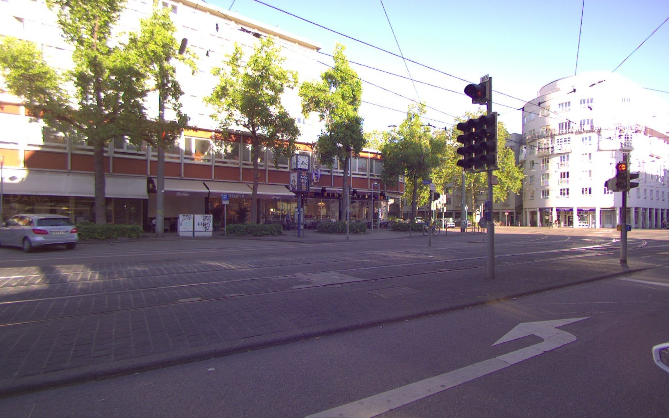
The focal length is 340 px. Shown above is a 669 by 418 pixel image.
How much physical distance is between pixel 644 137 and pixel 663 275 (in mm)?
71576

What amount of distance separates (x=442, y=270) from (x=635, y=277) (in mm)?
4465

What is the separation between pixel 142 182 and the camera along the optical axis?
24.3m

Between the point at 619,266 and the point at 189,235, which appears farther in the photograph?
the point at 189,235

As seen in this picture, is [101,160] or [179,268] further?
[101,160]

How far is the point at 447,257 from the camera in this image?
36.6 feet

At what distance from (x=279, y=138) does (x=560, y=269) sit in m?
22.4

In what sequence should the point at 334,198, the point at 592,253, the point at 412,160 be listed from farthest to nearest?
the point at 334,198
the point at 412,160
the point at 592,253

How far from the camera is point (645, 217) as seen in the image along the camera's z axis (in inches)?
2761

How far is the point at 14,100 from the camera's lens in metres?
20.6

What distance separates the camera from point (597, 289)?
6696 millimetres

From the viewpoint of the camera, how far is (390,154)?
107 feet

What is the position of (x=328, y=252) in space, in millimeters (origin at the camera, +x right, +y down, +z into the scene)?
(-314, 1420, 12474)

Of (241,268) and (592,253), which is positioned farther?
(592,253)

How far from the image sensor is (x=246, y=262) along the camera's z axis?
375 inches

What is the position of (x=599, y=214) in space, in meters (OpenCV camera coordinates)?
(45.43, 0.49, 59.47)

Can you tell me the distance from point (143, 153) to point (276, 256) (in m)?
18.8

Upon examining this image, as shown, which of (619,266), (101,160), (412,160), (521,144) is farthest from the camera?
(521,144)

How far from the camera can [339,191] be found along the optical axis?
96.3 ft

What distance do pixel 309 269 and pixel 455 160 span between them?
4.23 meters

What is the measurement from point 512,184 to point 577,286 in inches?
2388

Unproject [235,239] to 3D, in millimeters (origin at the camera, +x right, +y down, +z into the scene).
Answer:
(-6102, 1615, 20644)

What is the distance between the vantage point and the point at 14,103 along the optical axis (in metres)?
20.7
